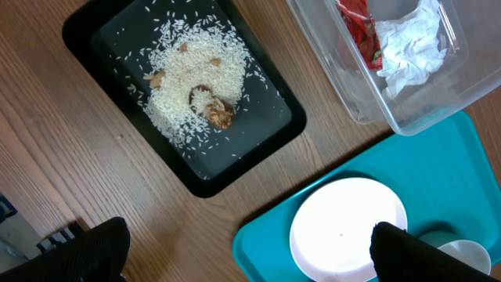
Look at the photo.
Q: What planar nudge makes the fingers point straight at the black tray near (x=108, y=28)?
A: 7.2 inches to the left; 2.4 inches up.
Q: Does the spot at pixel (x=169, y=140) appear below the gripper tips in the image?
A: No.
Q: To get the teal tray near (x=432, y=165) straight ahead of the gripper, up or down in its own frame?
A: Down.
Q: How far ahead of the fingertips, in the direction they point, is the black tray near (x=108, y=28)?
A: 11.0 inches.
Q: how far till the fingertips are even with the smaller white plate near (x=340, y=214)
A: 9.5 inches.
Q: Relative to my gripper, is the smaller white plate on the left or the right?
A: Right.
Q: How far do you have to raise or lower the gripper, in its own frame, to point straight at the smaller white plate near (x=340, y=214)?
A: 8.2 inches down.
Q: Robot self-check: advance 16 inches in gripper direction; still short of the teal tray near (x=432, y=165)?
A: No.
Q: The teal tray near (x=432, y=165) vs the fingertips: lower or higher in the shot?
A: Higher.
